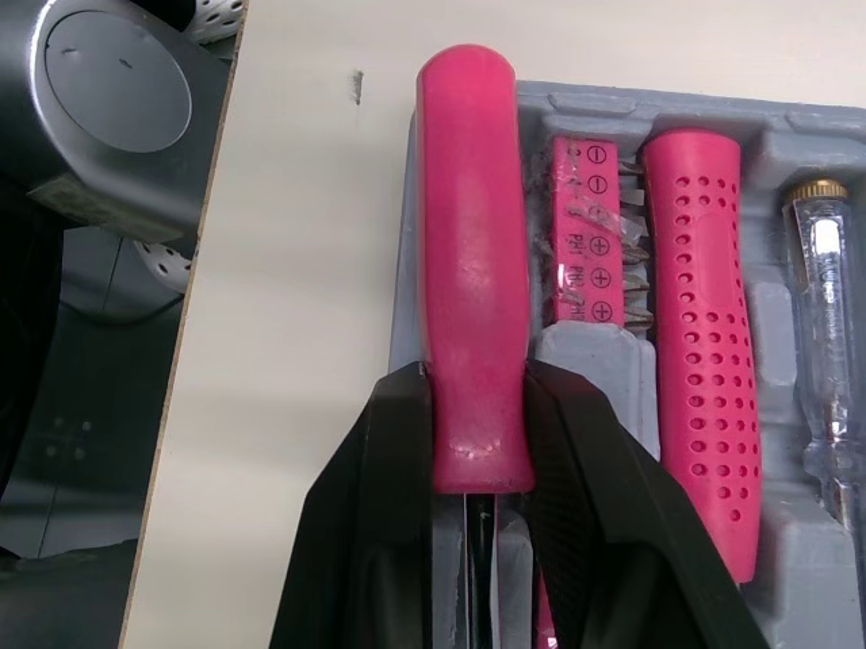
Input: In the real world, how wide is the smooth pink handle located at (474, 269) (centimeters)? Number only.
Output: 1.9
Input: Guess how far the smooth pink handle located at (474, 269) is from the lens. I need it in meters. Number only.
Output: 0.091
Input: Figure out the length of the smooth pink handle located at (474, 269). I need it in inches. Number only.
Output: 3.2
